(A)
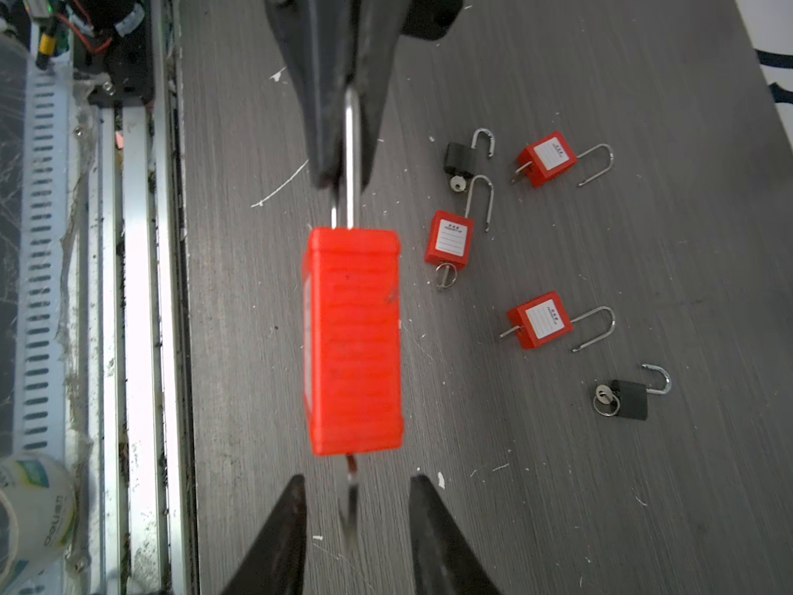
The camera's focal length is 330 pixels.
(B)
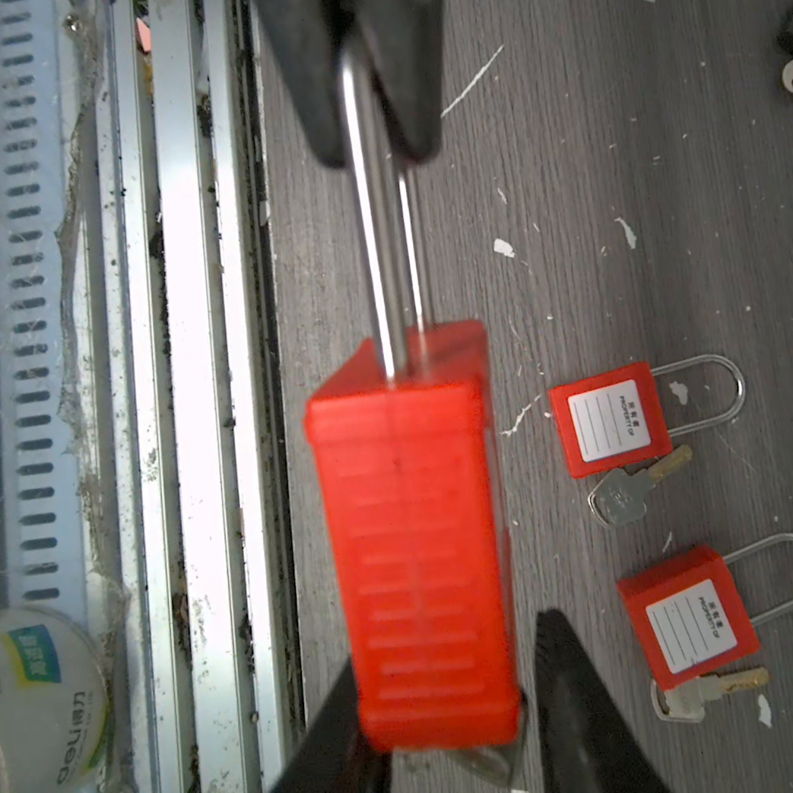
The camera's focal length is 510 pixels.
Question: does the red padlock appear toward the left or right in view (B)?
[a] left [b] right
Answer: b

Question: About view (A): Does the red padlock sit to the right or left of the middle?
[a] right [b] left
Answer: a

